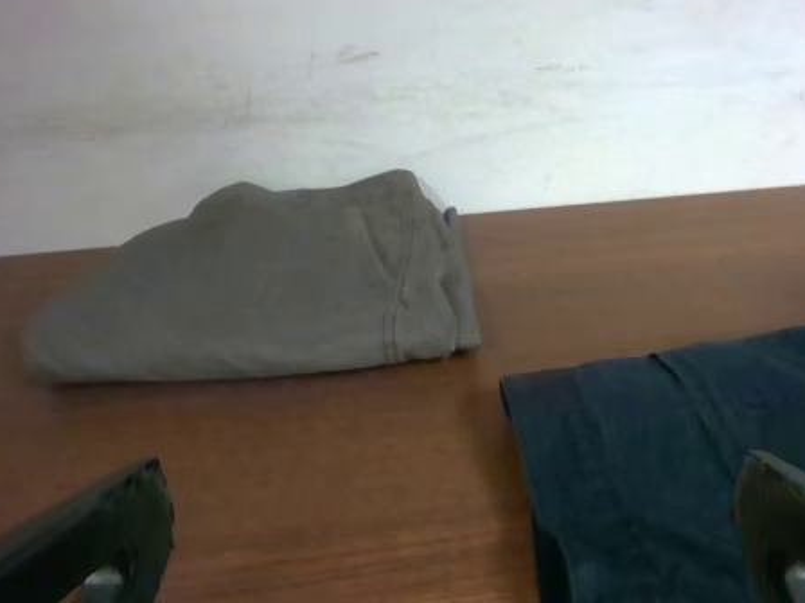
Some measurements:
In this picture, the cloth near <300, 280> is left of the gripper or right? Left.
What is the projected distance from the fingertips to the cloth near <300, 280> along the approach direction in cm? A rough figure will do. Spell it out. Thirty-four centimetres.
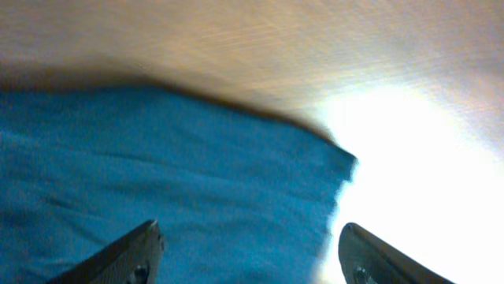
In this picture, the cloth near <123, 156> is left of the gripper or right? Left.
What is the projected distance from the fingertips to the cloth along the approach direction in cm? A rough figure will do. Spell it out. Ten centimetres.
